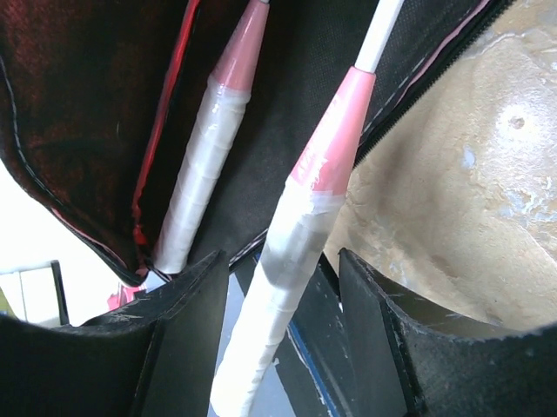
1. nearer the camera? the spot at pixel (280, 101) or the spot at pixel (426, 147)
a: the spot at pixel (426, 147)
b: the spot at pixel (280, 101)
a
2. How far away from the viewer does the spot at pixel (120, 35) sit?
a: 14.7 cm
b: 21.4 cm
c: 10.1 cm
a
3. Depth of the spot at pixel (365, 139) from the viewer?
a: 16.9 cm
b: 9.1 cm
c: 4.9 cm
a
